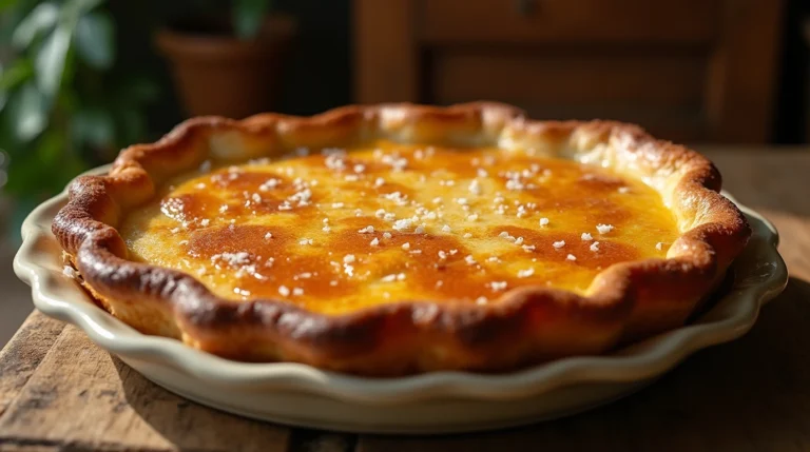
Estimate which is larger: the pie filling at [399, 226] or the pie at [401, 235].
the pie
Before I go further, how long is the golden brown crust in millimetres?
254 millimeters
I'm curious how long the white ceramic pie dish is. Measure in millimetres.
251 millimeters
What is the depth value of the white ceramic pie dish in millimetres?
491 millimeters
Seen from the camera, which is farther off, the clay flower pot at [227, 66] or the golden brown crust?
the clay flower pot
